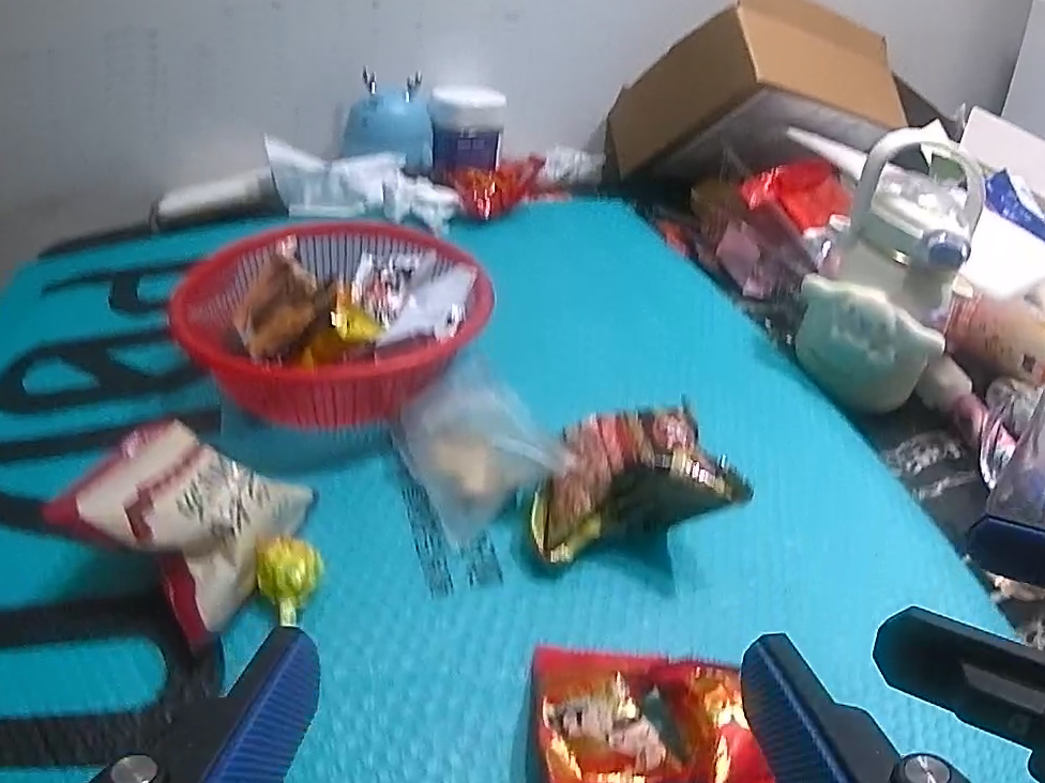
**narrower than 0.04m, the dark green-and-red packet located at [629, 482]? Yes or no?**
no

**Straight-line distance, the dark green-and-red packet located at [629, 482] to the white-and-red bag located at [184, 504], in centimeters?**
roughly 18cm

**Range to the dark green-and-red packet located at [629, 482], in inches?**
roughly 11in

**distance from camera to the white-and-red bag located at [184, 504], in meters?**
roughly 0.22m

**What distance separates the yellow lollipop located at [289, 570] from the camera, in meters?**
roughly 0.24m

